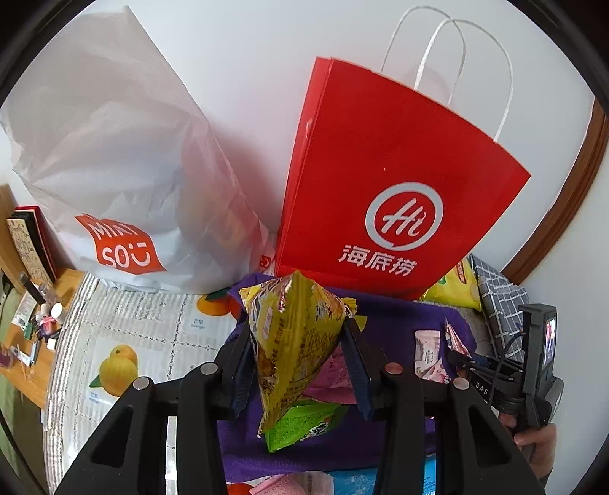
Point (142, 271) — depth? A rough figure will do.
about 20 centimetres

Range to point (403, 373)? A rough figure will do.
about 7 centimetres

Compute the norm of the vector from point (142, 271) to point (287, 255). A rough figure will do.
about 16 centimetres

